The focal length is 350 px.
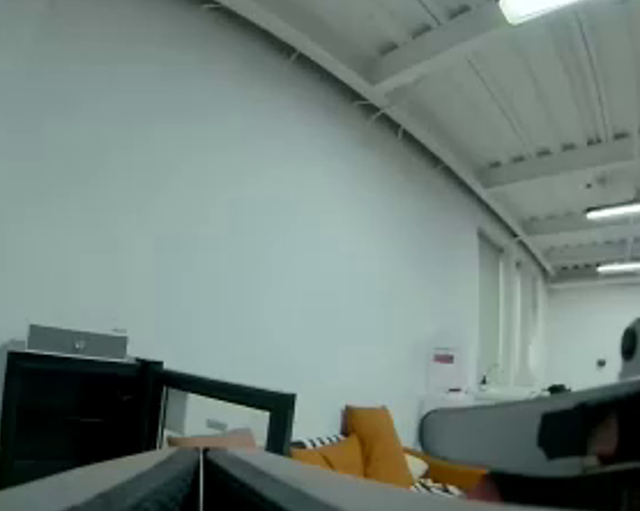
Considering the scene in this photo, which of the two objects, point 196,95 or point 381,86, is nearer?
point 196,95

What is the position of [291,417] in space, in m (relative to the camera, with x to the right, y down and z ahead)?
(-0.042, 0.314, 0.645)

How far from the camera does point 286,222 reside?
67.82 inches

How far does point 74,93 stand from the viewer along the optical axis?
1015 mm

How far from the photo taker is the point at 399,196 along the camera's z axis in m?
2.617

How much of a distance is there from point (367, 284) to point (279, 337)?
0.757 metres

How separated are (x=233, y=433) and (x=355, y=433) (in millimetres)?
1328

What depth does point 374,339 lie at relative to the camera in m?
2.140

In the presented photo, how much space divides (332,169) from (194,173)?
93.9 centimetres

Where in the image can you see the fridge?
(61, 415)

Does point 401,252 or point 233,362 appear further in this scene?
point 401,252

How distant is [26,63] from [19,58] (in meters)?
0.032

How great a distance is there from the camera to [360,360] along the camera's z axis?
2.021 metres

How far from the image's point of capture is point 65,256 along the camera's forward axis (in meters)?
0.919

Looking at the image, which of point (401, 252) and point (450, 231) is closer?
point (401, 252)

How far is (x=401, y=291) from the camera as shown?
95.90 inches

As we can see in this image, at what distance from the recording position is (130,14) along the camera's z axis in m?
1.245

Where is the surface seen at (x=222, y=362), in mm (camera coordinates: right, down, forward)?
(-379, 440, 1336)
